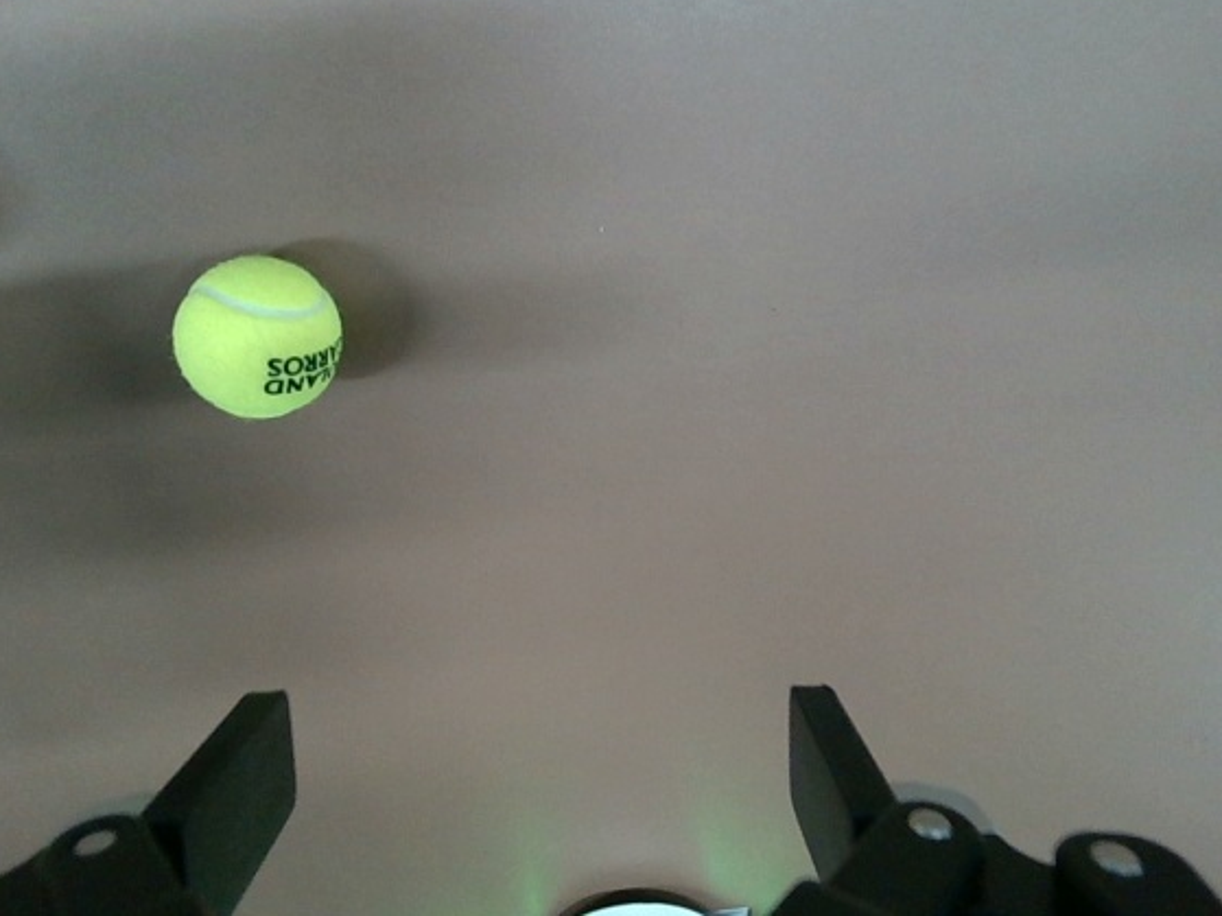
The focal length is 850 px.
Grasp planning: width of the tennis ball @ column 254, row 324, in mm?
65 millimetres
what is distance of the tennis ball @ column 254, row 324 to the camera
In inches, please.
13.3 inches
